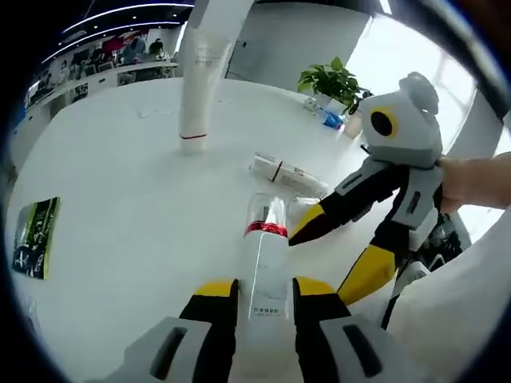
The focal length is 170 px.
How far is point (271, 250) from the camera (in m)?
0.125
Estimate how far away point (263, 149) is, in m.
0.316
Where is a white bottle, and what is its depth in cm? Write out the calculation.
Location: (277, 171)
Edge pixels: (285, 185), (294, 167)
Span in pixels = √((294 − 285)² + (185 − 167)²) = 20 px
Actual span ≈ 3.1 cm
Depth = focal length × actual span / span in pixels = 170 × 3.1 / 20 = 26.4 cm
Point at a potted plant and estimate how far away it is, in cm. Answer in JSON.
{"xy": [332, 81], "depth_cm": 65.7}
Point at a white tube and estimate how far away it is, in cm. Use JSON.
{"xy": [204, 73], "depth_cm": 15.5}
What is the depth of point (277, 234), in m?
0.136
